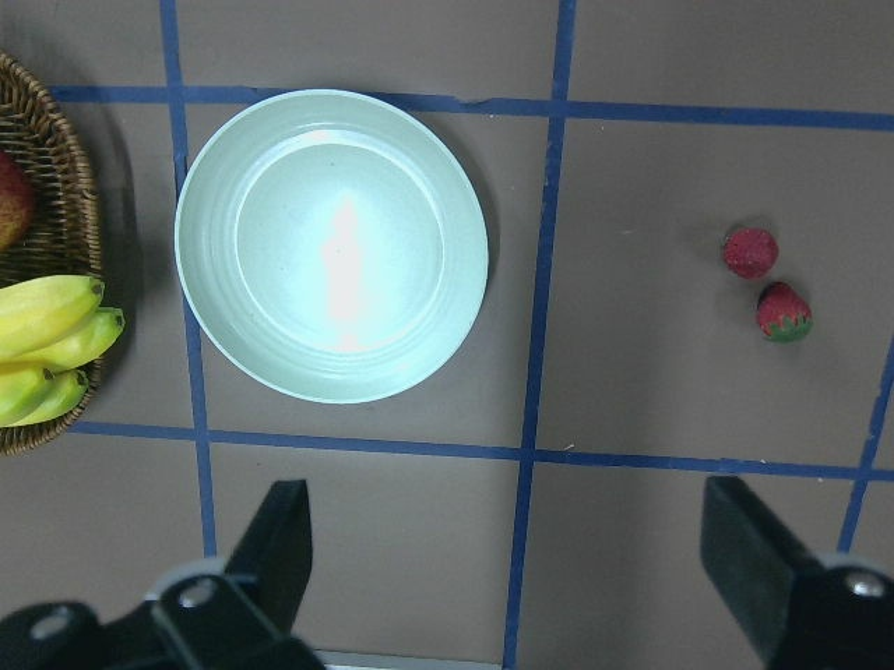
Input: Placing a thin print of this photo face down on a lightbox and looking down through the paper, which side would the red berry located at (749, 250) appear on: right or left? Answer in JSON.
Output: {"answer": "left"}
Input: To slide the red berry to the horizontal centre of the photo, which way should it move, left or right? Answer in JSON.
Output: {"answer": "left"}
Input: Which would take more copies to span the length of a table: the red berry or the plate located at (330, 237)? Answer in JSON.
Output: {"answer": "the red berry"}
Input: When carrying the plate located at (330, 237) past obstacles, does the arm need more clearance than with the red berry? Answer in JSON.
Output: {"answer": "yes"}
